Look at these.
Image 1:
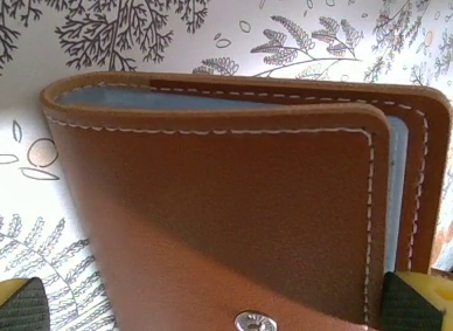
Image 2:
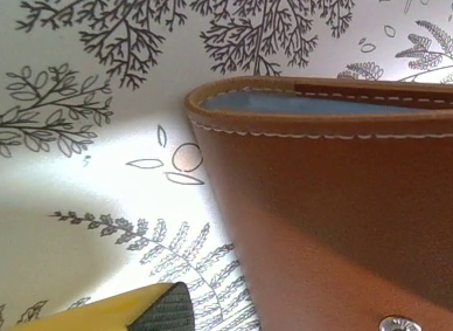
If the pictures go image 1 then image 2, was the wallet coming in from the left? Yes
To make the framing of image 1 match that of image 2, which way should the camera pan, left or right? Left
